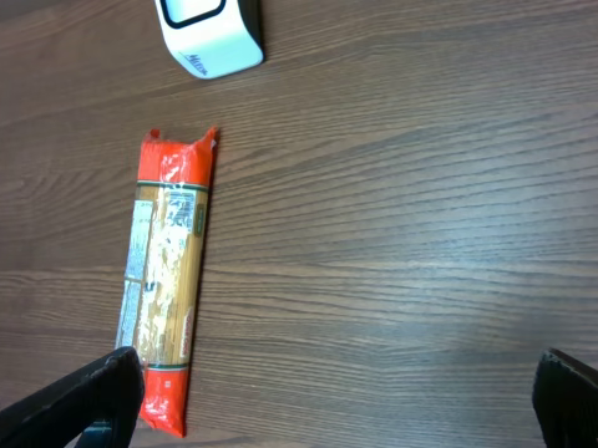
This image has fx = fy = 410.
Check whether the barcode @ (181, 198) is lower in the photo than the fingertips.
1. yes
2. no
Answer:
2. no
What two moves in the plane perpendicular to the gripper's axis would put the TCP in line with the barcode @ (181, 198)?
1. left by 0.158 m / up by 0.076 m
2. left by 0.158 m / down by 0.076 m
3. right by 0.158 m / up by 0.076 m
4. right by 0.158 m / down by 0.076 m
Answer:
2. left by 0.158 m / down by 0.076 m
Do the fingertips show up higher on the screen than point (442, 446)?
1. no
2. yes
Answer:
2. yes
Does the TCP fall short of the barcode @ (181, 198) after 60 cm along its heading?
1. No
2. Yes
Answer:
1. No
